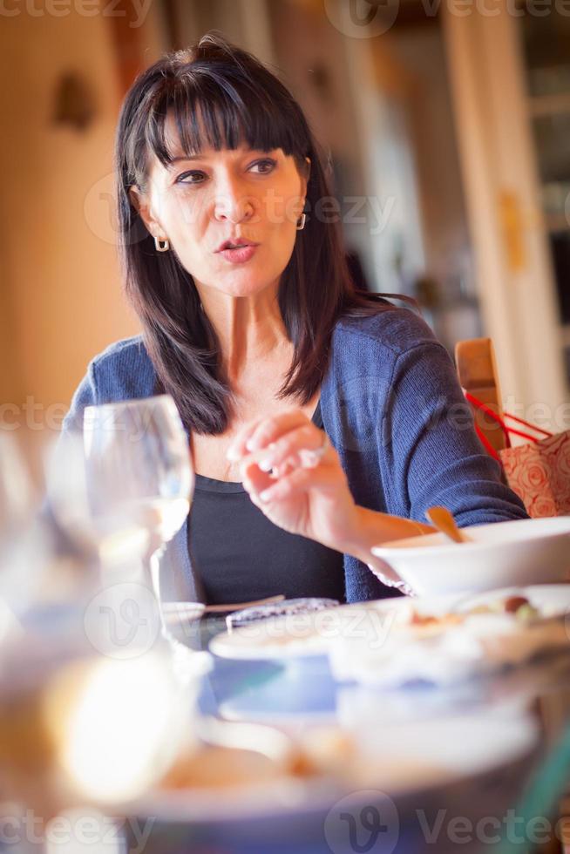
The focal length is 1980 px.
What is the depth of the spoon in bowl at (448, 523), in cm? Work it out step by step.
Edge pixels: (433, 506), (457, 543)
Real size ≈ 2.9 cm
Apparent size = √((457 − 433)² + (543 − 506)²) = 44 px
Depth = focal length × real size ÷ apparent size = 1980 × 2.9 ÷ 44 = 130.5 cm
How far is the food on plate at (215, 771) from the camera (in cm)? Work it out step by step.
Edge pixels: (163, 779), (283, 775)
Real size ≈ 4.6 cm
Apparent size = √((283 − 163)² + (779 − 775)²) = 120 px
Depth = focal length × real size ÷ apparent size = 1980 × 4.6 ÷ 120 = 75.9 cm
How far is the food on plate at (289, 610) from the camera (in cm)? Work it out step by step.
Edge pixels: (225, 624), (336, 600)
Real size ≈ 7.9 cm
Apparent size = √((336 − 225)² + (624 − 600)²) = 114 px
Depth = focal length × real size ÷ apparent size = 1980 × 7.9 ÷ 114 = 137.2 cm
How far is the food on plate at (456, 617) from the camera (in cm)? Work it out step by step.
Edge pixels: (408, 617), (537, 608)
Real size ≈ 7.2 cm
Apparent size = √((537 − 408)² + (617 − 608)²) = 129 px
Depth = focal length × real size ÷ apparent size = 1980 × 7.2 ÷ 129 = 110.5 cm
